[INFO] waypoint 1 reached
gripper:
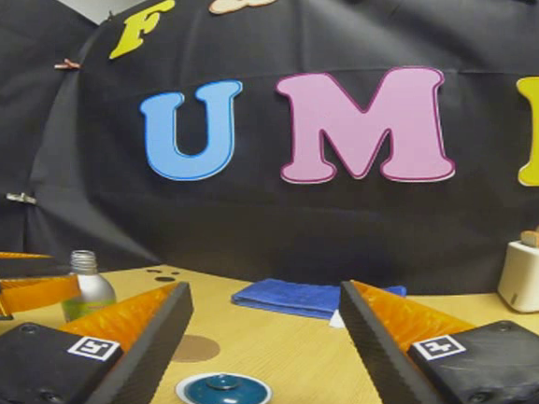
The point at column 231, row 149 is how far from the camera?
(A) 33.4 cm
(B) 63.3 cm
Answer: (B) 63.3 cm
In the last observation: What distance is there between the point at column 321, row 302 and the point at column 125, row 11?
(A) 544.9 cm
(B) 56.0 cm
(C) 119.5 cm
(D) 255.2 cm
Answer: (C) 119.5 cm
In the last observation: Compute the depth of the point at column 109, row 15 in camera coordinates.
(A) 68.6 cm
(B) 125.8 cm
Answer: (A) 68.6 cm
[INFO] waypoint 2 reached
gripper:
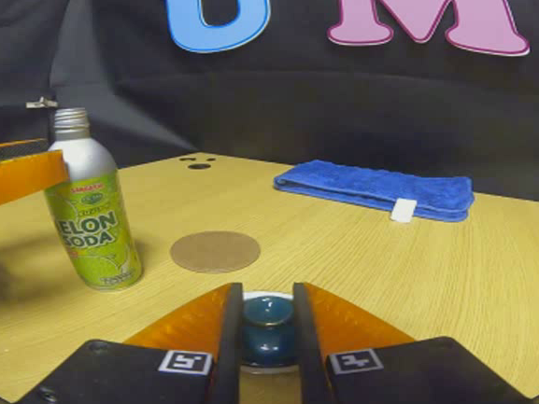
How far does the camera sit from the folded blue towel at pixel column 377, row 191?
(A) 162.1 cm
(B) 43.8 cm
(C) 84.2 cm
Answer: (B) 43.8 cm
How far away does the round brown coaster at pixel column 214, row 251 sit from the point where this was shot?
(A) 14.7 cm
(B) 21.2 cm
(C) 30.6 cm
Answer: (C) 30.6 cm
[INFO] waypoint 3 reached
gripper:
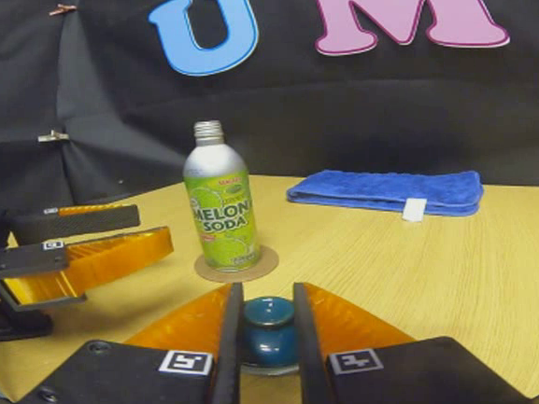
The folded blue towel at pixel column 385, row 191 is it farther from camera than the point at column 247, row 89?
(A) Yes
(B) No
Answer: (B) No
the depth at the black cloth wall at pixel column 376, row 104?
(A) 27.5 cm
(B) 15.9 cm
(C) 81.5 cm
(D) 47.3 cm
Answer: (D) 47.3 cm
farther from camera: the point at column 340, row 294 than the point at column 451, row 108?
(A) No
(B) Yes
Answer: (A) No
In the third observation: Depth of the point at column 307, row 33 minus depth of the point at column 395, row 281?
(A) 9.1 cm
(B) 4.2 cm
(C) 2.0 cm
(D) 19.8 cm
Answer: (D) 19.8 cm
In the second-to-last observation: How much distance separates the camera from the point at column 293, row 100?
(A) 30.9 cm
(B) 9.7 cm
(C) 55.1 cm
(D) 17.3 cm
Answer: (C) 55.1 cm
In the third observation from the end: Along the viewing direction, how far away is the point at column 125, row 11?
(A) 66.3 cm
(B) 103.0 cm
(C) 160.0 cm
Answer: (A) 66.3 cm
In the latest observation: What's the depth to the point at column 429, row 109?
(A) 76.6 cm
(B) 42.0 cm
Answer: (B) 42.0 cm
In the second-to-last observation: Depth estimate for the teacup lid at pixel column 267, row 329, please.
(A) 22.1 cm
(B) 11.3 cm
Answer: (B) 11.3 cm
